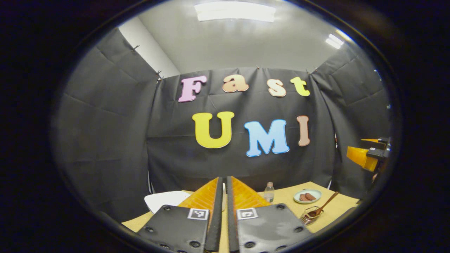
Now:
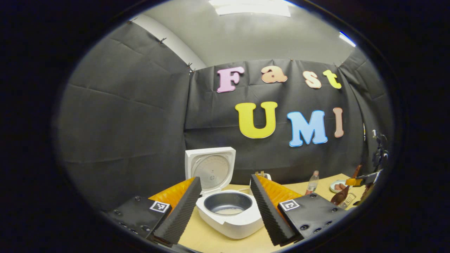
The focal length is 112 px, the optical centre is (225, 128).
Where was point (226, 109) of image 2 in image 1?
[185, 118]
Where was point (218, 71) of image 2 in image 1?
[182, 80]
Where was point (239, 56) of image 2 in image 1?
[212, 64]
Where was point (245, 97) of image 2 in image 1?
[204, 106]
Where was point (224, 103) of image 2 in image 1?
[183, 113]
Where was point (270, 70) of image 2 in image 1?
[232, 79]
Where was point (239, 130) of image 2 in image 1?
[196, 139]
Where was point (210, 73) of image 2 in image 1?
[175, 81]
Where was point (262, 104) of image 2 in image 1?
[218, 114]
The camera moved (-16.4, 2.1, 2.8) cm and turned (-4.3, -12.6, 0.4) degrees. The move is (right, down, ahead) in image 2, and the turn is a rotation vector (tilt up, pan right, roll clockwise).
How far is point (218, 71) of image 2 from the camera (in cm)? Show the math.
In image 1: (182, 80)
Lens distortion: too large to triangulate
Depth ≈ 114.2 cm
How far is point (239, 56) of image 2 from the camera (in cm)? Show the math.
In image 1: (212, 64)
Lens distortion: too large to triangulate
Depth ≈ 237.7 cm
